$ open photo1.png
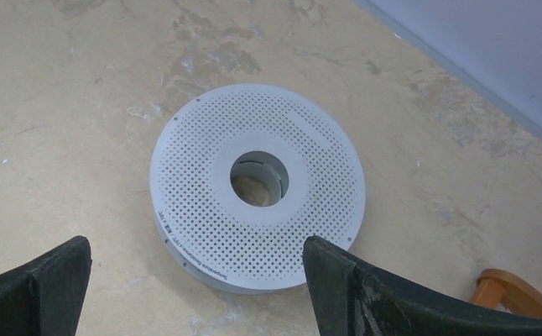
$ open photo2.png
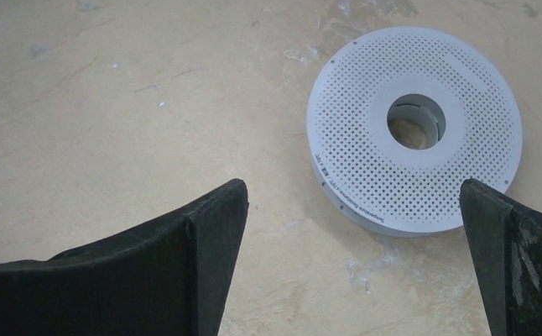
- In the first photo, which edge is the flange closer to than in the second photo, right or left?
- left
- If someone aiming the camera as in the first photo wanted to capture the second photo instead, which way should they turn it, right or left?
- left
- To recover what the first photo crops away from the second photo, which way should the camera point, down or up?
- down
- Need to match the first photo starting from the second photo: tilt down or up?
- up
